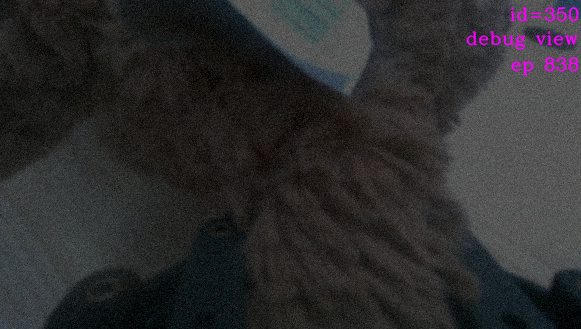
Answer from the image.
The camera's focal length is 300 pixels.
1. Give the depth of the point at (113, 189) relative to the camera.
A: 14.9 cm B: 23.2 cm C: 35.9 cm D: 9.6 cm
A
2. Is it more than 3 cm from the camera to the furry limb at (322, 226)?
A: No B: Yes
B
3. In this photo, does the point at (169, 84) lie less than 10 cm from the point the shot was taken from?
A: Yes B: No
A
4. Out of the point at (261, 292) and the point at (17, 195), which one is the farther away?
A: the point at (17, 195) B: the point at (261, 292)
A
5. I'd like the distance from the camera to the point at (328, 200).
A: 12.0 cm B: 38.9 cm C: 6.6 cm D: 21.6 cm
C
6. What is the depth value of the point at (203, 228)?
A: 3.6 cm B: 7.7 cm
B
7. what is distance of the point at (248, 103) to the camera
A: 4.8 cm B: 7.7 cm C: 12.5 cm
B
